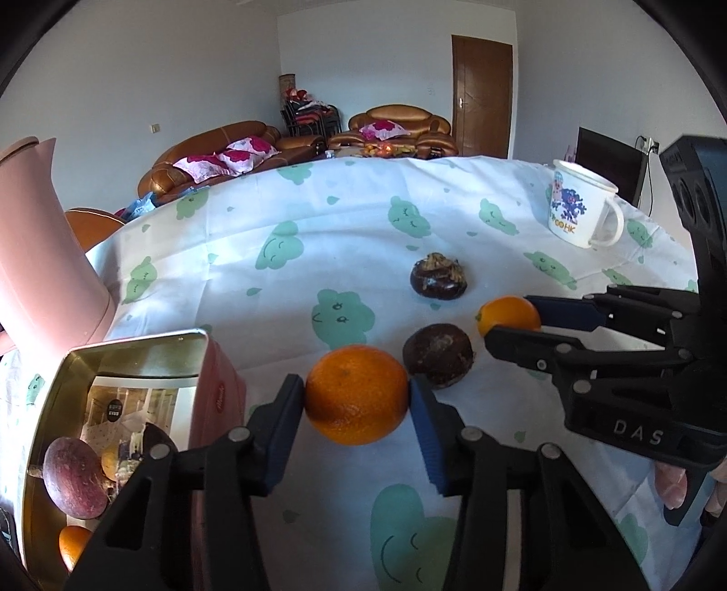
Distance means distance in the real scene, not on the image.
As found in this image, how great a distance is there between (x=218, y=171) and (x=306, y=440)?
2.377 metres

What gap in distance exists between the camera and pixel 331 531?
9.7 cm

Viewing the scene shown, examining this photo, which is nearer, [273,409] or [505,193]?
[273,409]

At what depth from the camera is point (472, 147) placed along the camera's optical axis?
3.344 meters

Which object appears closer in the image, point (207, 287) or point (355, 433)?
point (355, 433)

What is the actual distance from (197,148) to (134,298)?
2.673 m

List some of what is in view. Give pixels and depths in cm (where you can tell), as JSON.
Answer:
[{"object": "small orange", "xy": [72, 544]}, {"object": "purple fruit", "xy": [75, 478]}, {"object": "pink tin box", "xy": [136, 349], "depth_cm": 13.3}]

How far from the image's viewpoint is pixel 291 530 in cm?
9.7

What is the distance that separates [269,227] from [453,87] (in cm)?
422.1

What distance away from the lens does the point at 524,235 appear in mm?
285

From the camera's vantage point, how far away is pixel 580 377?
0.078 meters

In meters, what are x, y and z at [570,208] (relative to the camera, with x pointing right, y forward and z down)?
(0.267, 0.251, -0.127)

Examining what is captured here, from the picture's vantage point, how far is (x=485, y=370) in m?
0.157

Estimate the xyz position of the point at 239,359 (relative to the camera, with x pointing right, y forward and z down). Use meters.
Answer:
(-0.078, 0.174, 0.033)

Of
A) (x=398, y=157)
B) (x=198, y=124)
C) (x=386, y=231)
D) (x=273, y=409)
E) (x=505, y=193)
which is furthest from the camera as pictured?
(x=198, y=124)

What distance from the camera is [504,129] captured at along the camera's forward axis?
3006mm

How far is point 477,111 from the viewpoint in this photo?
2947 mm

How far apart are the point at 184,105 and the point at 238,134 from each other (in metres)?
0.762
